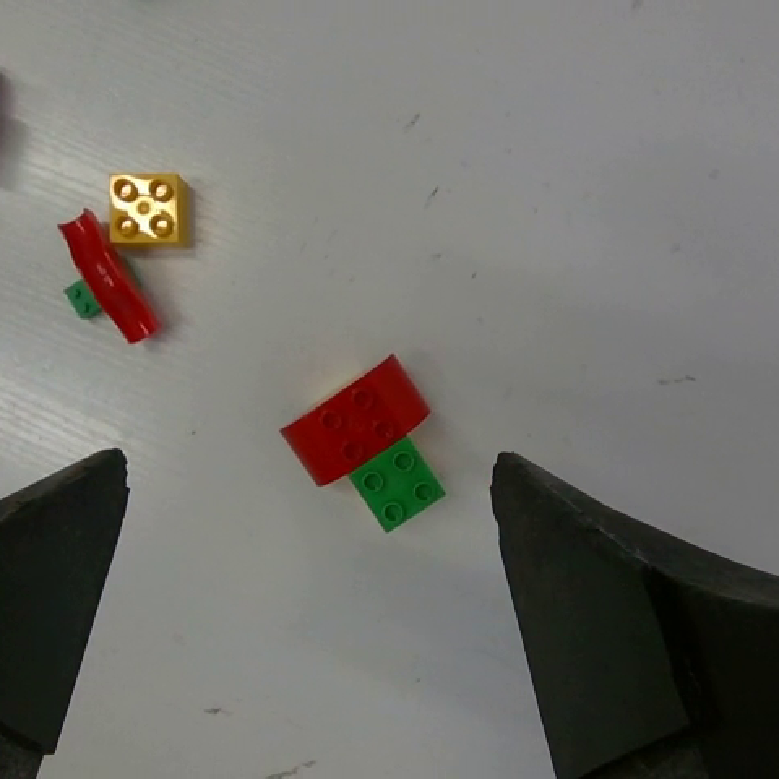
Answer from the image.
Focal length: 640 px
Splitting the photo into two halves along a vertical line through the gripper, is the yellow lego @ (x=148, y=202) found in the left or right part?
left
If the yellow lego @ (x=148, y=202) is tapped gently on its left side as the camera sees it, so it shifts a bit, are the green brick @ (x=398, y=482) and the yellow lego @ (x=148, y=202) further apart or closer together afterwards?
closer together
